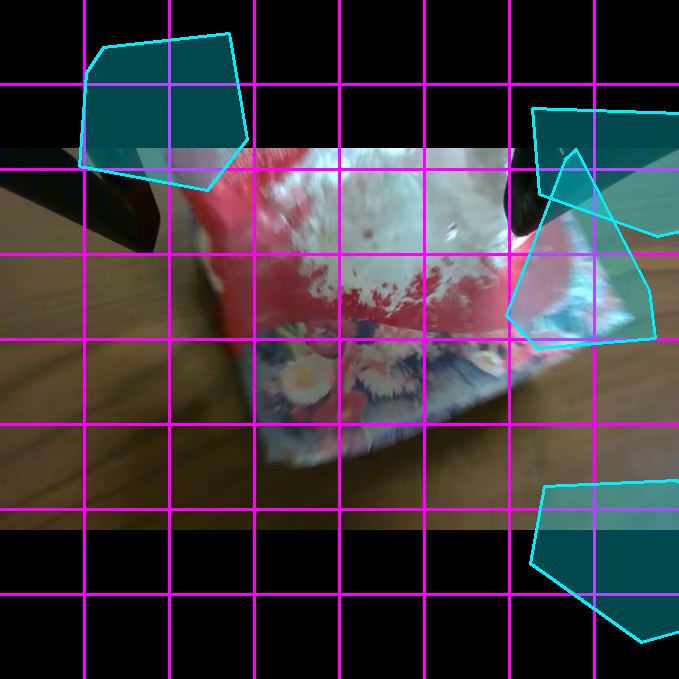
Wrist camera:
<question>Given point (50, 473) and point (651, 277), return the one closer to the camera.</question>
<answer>Point (50, 473) is in front.</answer>
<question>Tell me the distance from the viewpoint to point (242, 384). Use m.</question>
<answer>Close to 0.145 m.</answer>
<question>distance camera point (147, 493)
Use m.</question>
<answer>Maybe 0.132 m.</answer>
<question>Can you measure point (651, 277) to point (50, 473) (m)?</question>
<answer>Straight line: 0.298 m.</answer>
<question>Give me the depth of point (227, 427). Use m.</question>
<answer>It's 0.141 m away.</answer>
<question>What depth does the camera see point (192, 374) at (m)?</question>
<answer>Its depth is about 0.143 m.</answer>
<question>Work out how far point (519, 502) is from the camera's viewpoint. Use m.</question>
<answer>Approximately 0.152 m.</answer>
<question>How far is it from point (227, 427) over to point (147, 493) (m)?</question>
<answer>Approximately 0.038 m.</answer>
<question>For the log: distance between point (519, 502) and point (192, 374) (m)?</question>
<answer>That's roughly 0.153 m.</answer>
